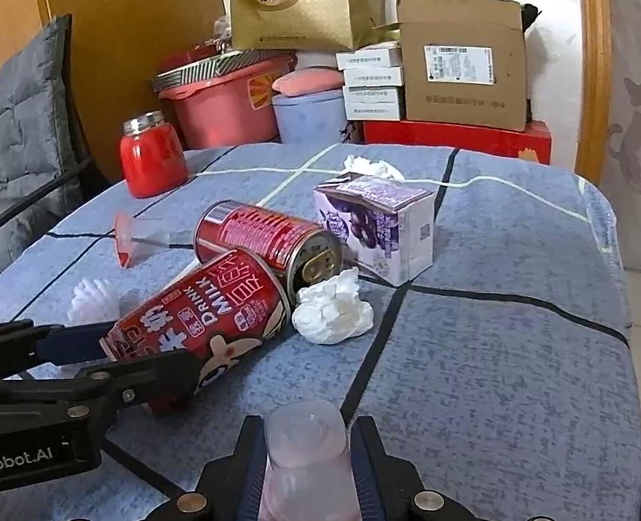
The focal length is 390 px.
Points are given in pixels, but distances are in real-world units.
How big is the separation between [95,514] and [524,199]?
1.228 ft

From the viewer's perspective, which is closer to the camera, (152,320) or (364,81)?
(152,320)

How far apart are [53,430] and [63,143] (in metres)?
0.61

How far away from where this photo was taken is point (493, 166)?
37.7cm

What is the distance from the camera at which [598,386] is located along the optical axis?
0.15 m

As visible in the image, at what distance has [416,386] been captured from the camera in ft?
0.54

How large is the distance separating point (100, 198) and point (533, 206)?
540mm

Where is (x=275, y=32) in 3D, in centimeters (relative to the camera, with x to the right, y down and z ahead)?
(-8.8, -49.6, 72.6)

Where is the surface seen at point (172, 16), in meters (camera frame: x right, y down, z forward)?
(-0.367, -0.665, 0.816)

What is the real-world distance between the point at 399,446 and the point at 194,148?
2.964 feet

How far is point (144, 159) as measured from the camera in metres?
0.43

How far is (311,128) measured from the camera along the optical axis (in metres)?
0.83

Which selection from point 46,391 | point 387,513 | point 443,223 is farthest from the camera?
point 443,223

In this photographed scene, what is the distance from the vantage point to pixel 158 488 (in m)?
0.13

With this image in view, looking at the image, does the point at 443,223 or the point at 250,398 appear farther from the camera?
the point at 443,223

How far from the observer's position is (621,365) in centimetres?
15.6

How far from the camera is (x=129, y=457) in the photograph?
0.14 m

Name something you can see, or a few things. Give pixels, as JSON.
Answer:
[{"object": "small clear plastic cup", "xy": [307, 470]}]
